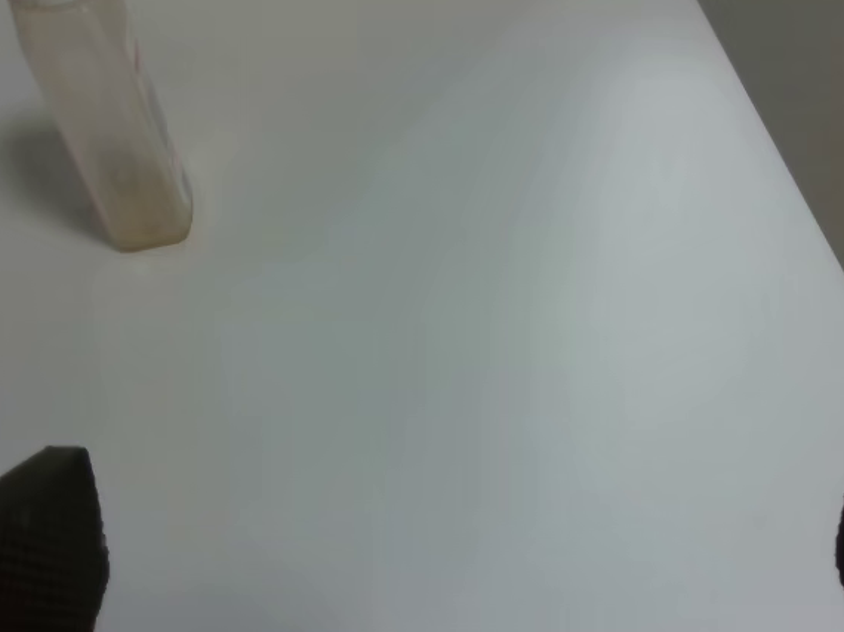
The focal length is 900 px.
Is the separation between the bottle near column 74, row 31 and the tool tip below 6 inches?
No.
